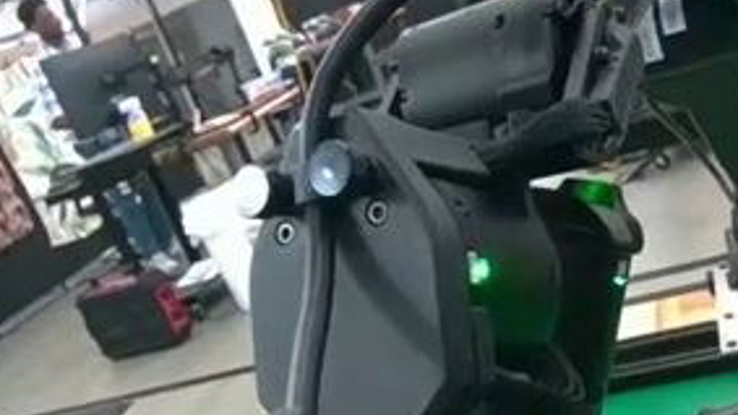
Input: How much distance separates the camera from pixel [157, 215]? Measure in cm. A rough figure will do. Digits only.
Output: 456
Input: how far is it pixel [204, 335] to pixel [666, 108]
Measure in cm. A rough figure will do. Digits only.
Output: 385
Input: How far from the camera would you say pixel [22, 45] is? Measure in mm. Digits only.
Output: 5730
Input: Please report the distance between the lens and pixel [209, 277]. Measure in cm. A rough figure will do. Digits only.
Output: 440
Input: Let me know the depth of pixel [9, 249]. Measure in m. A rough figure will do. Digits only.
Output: 5.84
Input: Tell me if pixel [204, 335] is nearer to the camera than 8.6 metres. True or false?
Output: True
